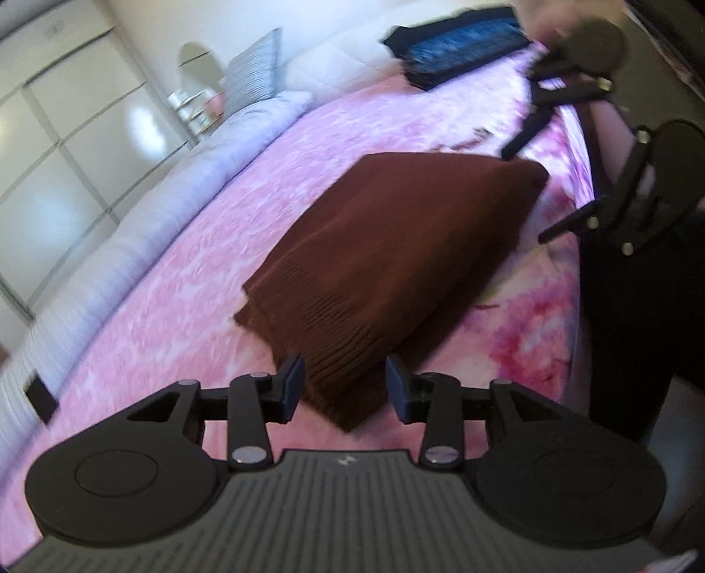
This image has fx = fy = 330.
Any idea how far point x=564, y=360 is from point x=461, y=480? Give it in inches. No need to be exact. They're about 5in apart.
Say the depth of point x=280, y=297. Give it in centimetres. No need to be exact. Depth: 28cm.
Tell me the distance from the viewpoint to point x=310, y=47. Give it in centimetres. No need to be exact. 126cm from the camera.
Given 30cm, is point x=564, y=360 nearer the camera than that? Yes.
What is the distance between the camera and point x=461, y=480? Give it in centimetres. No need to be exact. The camera is 5cm from point x=461, y=480.
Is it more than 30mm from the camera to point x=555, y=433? Yes.
